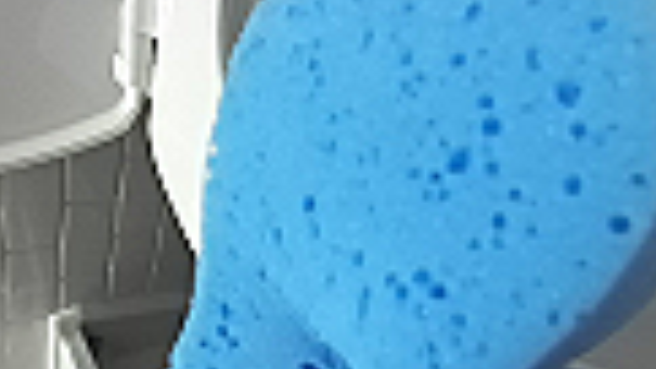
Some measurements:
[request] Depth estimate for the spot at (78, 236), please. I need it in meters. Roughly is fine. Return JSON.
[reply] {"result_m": 0.75}
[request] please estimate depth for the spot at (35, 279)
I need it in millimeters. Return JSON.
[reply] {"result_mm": 755}
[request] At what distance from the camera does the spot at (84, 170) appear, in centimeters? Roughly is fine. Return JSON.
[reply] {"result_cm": 69}
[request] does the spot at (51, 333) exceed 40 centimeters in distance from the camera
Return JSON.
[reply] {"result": true}
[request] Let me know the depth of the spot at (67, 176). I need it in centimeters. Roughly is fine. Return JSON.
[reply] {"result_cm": 68}
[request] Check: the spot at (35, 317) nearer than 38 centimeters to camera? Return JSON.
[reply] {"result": false}
